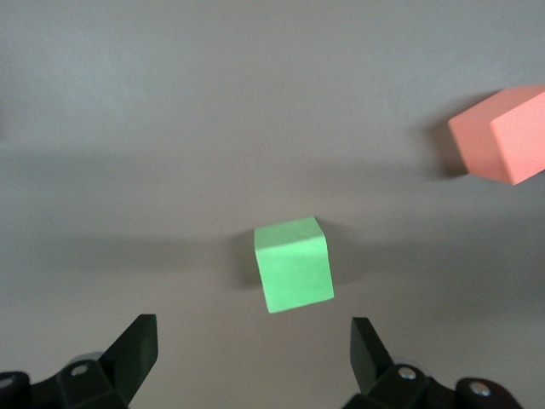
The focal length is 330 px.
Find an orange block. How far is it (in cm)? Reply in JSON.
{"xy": [502, 135], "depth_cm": 25.1}
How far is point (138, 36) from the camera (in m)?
0.283
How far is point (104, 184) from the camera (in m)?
0.314
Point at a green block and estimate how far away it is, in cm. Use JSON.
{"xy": [294, 265], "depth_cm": 28.1}
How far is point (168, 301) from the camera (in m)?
0.347
